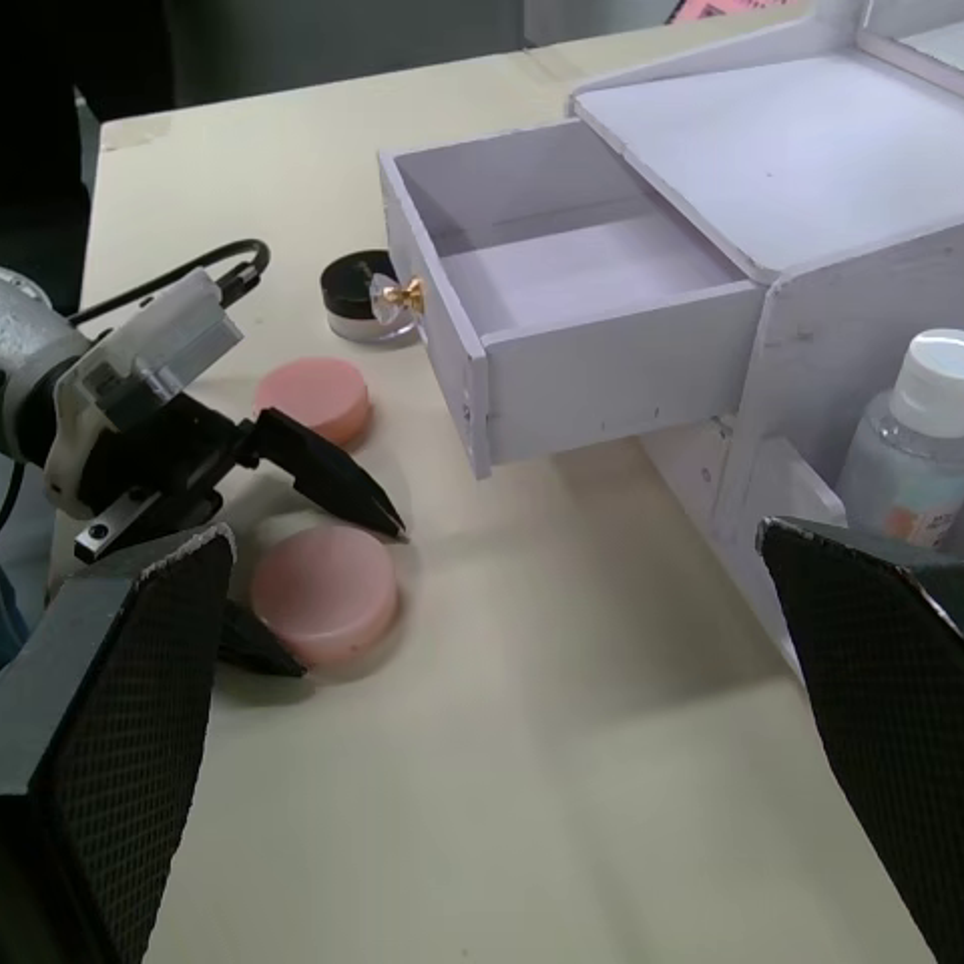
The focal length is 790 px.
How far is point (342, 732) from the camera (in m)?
0.258
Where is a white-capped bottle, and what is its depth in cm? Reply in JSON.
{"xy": [924, 436], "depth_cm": 20.2}
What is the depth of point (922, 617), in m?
0.071
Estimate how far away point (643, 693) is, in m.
0.257
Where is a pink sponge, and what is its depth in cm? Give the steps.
Pixel: (322, 591)
Edge pixels: (282, 638), (377, 543)
Span in the image = √((377 − 282)² + (638 − 543)²) = 134 px
Physical span ≈ 5.1 cm
Depth = focal length × physical span ÷ span in the image = 790 × 5.1 ÷ 134 = 30.1 cm
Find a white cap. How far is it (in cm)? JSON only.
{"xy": [952, 372], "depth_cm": 18.9}
